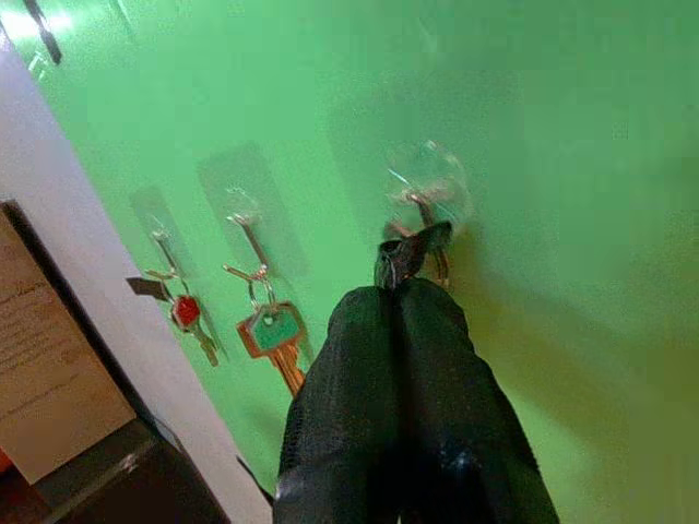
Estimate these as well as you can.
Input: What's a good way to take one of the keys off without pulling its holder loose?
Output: Lift the ring up gently
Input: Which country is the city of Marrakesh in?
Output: Marrakesh is in Morocco.
Input: Okay, how far behind the green-headed key at pixel <272, 328> does the surface at <142, 415> sit? Tell me briefly.
Output: 522 mm more distance.
Input: Find the depth of the red tag at pixel <187, 311>. Answer in a sentence.
Output: That's 247 mm.
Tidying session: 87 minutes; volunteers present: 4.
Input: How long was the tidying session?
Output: The tidying session was 87 minutes long.
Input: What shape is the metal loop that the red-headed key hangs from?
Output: A round ring
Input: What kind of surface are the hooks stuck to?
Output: They are stuck to a smooth, shiny green surface.
